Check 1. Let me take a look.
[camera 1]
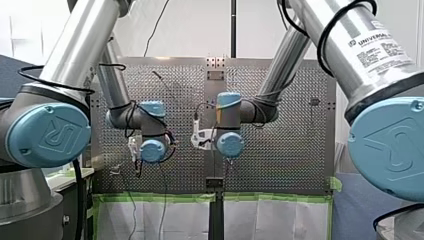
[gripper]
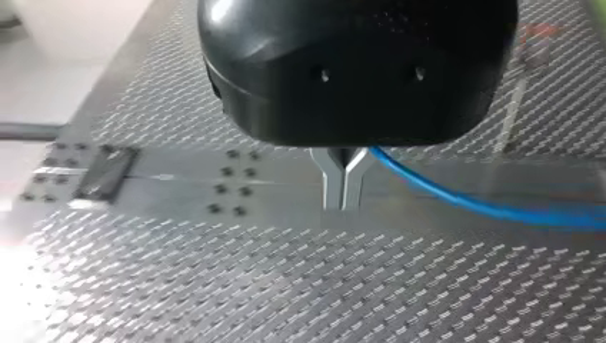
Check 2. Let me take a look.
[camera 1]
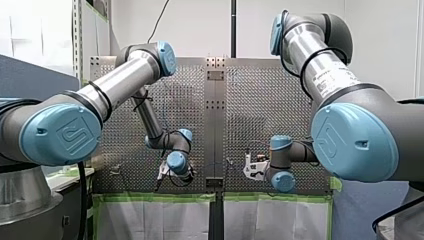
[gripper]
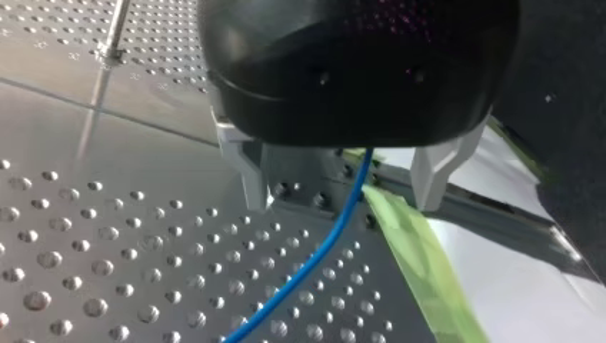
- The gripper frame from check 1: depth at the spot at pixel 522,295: 0.409 metres
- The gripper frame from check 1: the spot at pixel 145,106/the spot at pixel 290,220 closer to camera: the spot at pixel 290,220
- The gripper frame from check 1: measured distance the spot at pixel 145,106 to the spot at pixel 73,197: 0.177 metres
